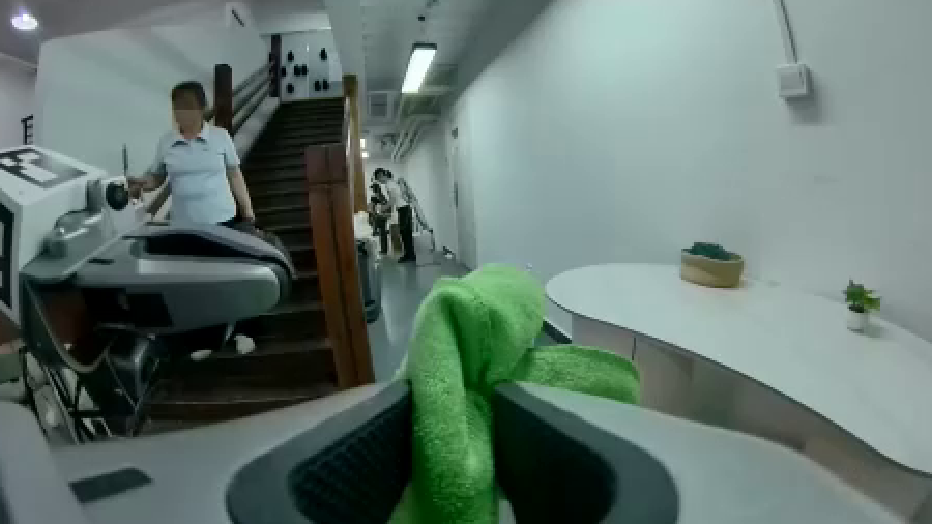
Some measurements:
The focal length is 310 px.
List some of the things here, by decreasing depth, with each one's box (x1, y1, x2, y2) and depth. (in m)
1. fluorescent ceiling light: [402, 43, 437, 93]; 2.535 m
2. small potted plant: [681, 242, 744, 288]; 0.806 m

